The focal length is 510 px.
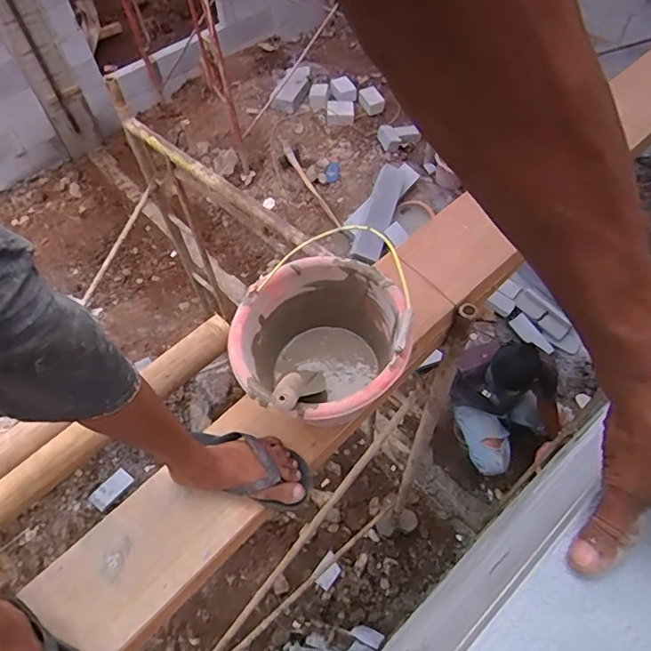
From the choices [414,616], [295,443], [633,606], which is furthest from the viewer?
[414,616]

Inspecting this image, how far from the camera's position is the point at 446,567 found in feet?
6.999

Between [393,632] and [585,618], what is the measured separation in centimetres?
205.1

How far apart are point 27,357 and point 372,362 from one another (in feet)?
1.885

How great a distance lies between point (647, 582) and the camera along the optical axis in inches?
10.68

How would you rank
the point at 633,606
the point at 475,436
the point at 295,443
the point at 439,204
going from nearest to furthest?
the point at 633,606 < the point at 295,443 < the point at 475,436 < the point at 439,204

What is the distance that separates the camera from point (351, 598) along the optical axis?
206.6 cm

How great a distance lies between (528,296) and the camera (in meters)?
2.570

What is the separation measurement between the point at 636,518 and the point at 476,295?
27.29 inches

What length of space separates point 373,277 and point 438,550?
5.728ft

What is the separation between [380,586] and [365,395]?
5.751ft

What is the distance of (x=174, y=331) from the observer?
9.141 ft

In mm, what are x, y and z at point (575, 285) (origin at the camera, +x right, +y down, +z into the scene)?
(116, -18, 235)

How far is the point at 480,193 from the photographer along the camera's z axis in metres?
0.229

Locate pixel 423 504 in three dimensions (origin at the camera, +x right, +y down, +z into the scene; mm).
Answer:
(446, 814, 2297)

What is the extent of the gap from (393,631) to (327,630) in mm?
264

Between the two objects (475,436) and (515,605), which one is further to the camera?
(475,436)

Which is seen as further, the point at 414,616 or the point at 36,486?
the point at 414,616

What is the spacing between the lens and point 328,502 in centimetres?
228.6

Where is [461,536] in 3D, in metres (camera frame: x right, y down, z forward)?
(0.587, 0.915, 2.190)

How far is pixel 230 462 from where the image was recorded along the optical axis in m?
0.803

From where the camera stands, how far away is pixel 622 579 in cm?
27.0

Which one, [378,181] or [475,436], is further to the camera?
[378,181]
